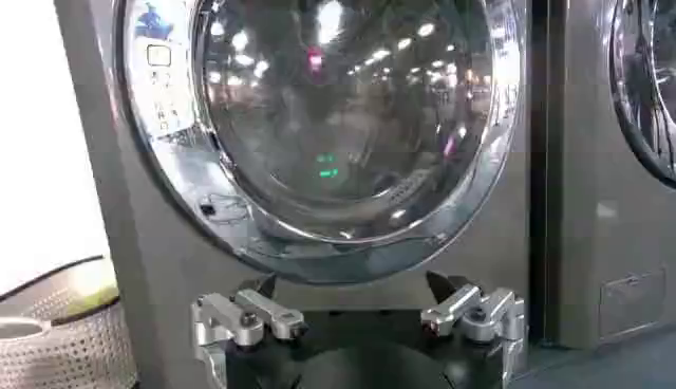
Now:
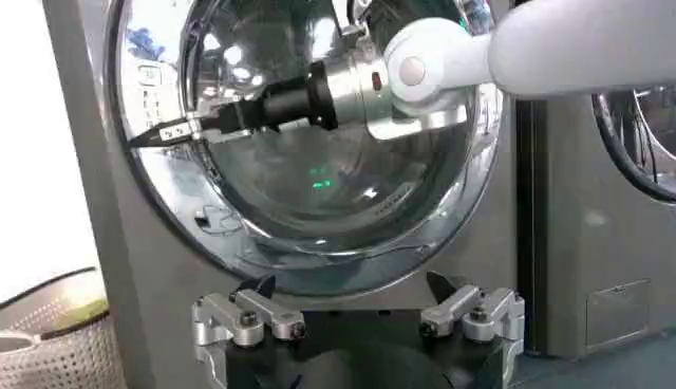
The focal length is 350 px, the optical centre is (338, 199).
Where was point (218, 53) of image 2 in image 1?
[224, 37]
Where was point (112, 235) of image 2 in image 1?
[121, 219]
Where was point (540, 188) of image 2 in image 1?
[554, 176]
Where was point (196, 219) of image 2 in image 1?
[202, 206]
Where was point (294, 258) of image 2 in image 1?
[302, 247]
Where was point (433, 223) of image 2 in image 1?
[443, 215]
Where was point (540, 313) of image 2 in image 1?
[552, 303]
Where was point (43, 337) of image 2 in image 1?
[53, 323]
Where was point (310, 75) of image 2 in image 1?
moved
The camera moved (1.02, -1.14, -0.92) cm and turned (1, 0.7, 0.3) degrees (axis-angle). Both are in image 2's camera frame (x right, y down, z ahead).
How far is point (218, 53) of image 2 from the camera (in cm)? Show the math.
Match in image 1: (224, 37)
Lens distortion: small
With the camera's turn undone = (224, 37) rotated by (-1, -0.7, -0.3) degrees = (219, 44)
Shift in y = 44 - 53 = -9 px, too small to triangulate
Estimated depth ≈ 44.2 cm
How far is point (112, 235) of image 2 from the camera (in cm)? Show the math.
Match in image 1: (121, 219)
Lens distortion: small
With the camera's turn undone = (121, 219) rotated by (-1, -0.7, -0.3) degrees = (115, 226)
Shift in y = 226 - 235 = -9 px, too small to triangulate
Estimated depth ≈ 43.2 cm
